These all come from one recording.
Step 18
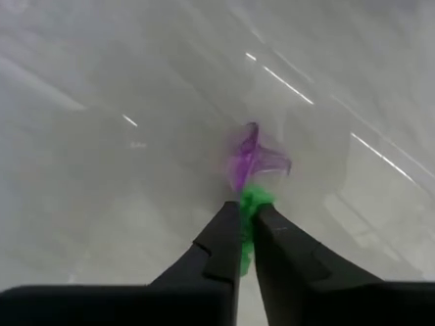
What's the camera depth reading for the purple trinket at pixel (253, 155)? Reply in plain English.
As far as I can tell, the purple trinket at pixel (253, 155) is 0.11 m from the camera.
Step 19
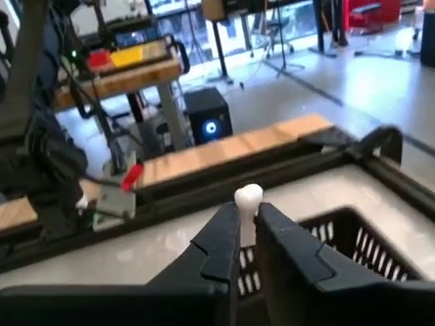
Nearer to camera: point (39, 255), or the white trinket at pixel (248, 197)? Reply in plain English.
Between point (39, 255) and the white trinket at pixel (248, 197), the one that comes first in depth is the white trinket at pixel (248, 197).
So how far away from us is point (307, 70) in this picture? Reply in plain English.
As far as I can tell, point (307, 70) is 3.72 m from the camera.
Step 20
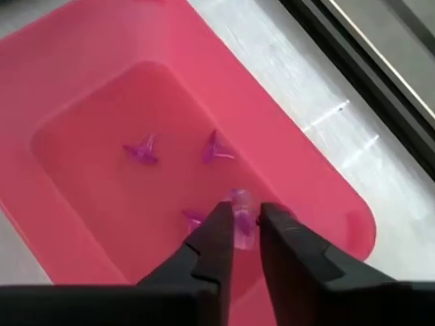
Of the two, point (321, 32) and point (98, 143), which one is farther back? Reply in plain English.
Between point (321, 32) and point (98, 143), the one lying at greater depth is point (321, 32).
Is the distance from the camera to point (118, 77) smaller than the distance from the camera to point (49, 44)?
no
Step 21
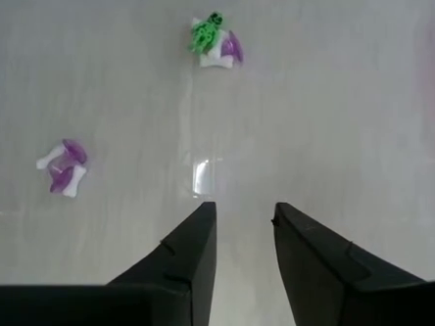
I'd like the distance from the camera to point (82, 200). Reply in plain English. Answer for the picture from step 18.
From where the picture was taken, point (82, 200) is about 0.11 m away.
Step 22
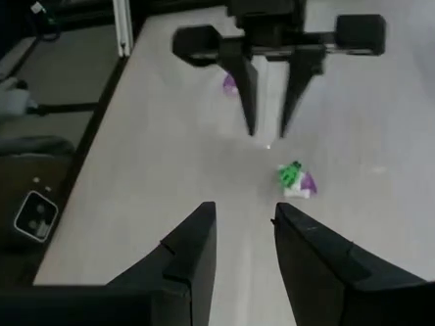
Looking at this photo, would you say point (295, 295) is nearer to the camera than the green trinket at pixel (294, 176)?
yes
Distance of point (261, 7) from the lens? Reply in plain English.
The camera is separated from point (261, 7) by 0.23 m.
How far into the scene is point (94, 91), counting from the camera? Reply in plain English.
From the viewpoint of this photo, point (94, 91) is 0.50 m away.
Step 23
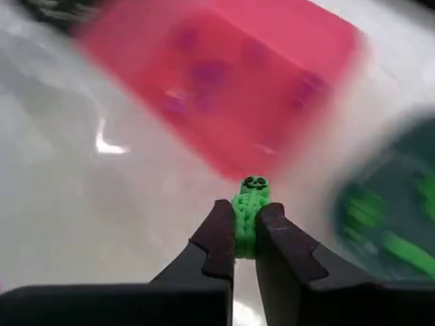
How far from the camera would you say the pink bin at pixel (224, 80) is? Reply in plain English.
The pink bin at pixel (224, 80) sits 0.28 m from the camera.
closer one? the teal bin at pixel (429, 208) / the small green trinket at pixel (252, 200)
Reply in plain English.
In the comparison between the teal bin at pixel (429, 208) and the small green trinket at pixel (252, 200), the closer to the camera is the small green trinket.
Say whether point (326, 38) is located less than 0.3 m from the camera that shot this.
yes
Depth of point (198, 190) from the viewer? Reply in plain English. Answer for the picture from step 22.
Point (198, 190) is at a depth of 0.34 m.
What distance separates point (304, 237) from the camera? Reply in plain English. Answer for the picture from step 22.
Point (304, 237) appears at a camera distance of 0.08 m.
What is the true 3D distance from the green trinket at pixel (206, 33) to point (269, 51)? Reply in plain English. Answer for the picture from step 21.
The straight-line distance between the green trinket at pixel (206, 33) and point (269, 51) is 0.05 m.
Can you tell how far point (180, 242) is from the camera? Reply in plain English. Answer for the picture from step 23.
As far as I can tell, point (180, 242) is 0.25 m from the camera.
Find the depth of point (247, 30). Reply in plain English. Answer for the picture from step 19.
Point (247, 30) appears at a camera distance of 4.26 m.
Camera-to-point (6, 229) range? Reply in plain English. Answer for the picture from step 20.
The z-distance from the camera to point (6, 229) is 0.19 m.
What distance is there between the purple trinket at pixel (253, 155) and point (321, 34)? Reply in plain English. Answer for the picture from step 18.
As the crow flies, the purple trinket at pixel (253, 155) to point (321, 34) is 0.05 m.
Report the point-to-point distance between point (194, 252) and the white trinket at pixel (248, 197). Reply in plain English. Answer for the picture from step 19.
From point (194, 252) to the white trinket at pixel (248, 197) it is 0.04 m.
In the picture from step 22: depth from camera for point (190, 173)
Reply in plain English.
Seen from the camera, point (190, 173) lies at a depth of 0.35 m.
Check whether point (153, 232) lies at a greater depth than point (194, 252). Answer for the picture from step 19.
yes
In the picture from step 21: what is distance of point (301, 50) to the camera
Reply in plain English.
Point (301, 50) is at a depth of 0.23 m.
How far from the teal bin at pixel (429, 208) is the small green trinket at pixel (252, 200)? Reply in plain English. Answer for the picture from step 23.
The 3D distance between the small green trinket at pixel (252, 200) and the teal bin at pixel (429, 208) comes to 0.17 m.
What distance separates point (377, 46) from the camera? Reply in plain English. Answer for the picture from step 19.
In camera coordinates, point (377, 46) has a depth of 3.76 m.
